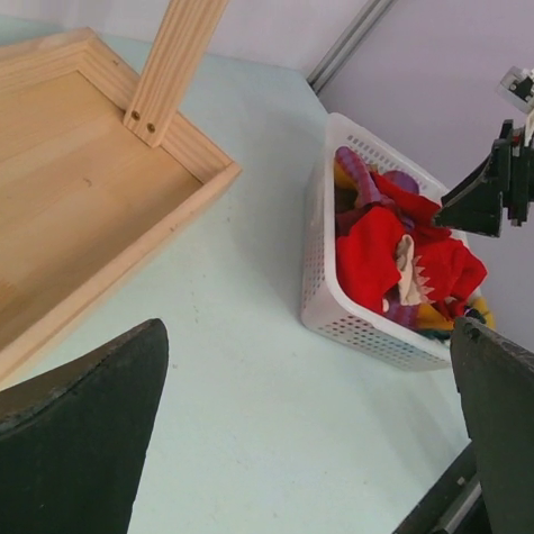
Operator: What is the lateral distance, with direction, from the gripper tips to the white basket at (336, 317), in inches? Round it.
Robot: 1 in to the right
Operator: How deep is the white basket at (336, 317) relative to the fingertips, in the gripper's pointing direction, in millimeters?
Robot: 211 mm
